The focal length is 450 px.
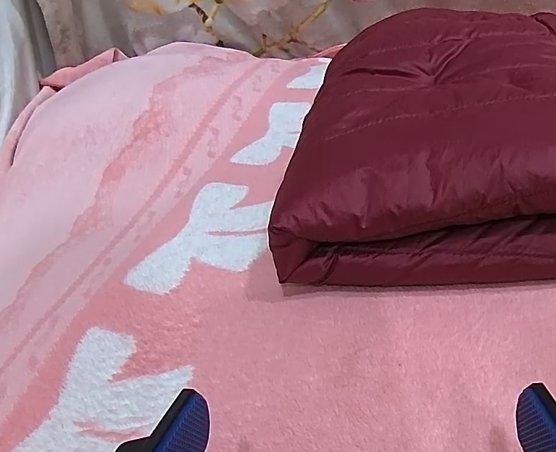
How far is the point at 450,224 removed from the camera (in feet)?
0.590

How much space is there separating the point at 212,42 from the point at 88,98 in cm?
21.9

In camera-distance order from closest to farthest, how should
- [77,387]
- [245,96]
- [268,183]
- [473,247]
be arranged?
[473,247] → [77,387] → [268,183] → [245,96]

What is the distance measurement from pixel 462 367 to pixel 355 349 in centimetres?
4.6

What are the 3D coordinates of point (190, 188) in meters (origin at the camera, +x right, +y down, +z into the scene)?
(-0.073, -0.032, 0.365)

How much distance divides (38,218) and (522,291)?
413mm

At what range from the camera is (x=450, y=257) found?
0.606ft

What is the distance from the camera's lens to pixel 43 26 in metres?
0.555

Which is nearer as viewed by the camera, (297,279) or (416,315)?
(416,315)

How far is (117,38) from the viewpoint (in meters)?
0.656

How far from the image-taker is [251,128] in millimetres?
432

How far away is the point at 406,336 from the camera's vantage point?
0.585 feet

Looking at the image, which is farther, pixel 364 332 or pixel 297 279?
pixel 297 279

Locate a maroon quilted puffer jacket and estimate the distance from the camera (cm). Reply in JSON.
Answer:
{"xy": [509, 152], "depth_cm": 16.4}

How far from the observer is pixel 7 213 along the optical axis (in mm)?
419

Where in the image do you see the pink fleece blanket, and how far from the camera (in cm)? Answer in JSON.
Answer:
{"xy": [400, 370], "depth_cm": 16.5}

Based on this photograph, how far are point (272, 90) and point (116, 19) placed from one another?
346 mm

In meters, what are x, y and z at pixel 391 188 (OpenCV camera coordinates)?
(0.047, -0.016, 0.184)

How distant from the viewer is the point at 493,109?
0.189 metres
